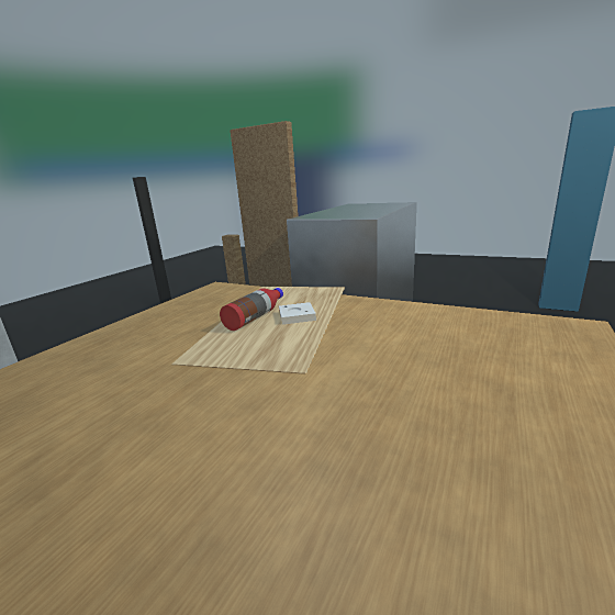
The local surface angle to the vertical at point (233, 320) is 0°.
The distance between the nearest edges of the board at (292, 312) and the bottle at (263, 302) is 0.01m.
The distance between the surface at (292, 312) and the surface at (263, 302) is 0.08m.
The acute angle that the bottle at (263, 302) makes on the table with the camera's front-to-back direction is 32°.
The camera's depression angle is 20°.
